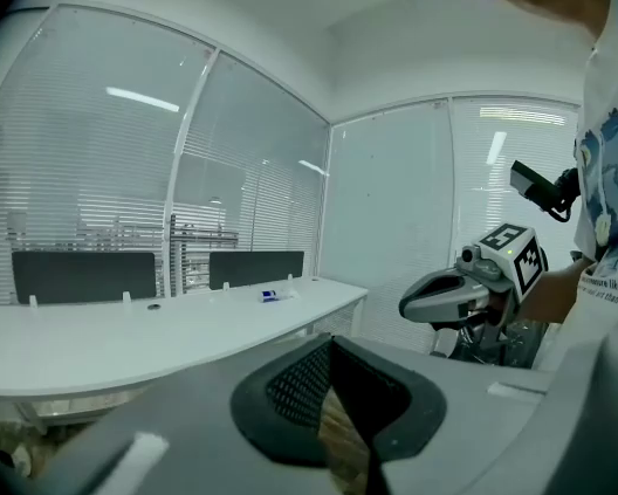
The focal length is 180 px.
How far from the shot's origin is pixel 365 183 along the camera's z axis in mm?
1430

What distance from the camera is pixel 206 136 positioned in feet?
3.06

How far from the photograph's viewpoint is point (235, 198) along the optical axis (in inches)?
44.66

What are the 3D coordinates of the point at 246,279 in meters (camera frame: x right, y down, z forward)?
(-0.437, 0.218, 1.200)

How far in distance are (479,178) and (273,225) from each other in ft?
5.04

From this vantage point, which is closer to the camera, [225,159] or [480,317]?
[480,317]

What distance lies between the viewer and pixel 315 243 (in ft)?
5.73

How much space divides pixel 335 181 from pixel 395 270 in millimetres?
1006

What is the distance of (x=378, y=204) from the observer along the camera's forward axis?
1352mm

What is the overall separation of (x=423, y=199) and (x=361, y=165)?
0.64m

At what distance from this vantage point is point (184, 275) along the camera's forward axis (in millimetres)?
929

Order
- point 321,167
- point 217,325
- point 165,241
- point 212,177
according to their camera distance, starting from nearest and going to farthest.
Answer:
point 217,325, point 165,241, point 212,177, point 321,167

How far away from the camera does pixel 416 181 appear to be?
3.737 ft

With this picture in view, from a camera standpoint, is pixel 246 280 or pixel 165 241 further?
pixel 246 280

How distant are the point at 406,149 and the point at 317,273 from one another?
1.39 m

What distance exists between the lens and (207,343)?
1.790ft

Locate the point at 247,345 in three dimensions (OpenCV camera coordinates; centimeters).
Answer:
(-22.6, 34.9, 57.6)

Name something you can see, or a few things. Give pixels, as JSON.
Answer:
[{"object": "blinds", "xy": [74, 188]}, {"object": "bench", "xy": [132, 334]}]
